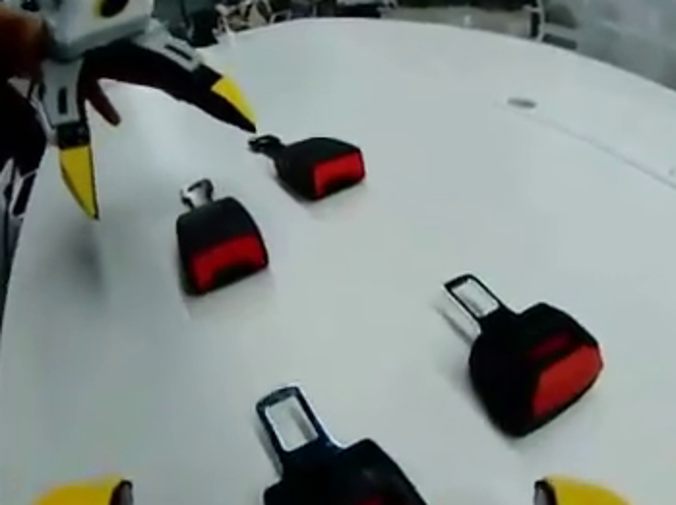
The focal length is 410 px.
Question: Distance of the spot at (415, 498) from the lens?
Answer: around 10.8 cm

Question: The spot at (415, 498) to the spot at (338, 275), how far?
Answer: around 14.1 cm

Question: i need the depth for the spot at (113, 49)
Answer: around 24.9 cm

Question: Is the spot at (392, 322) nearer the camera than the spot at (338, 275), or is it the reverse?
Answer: the spot at (392, 322)

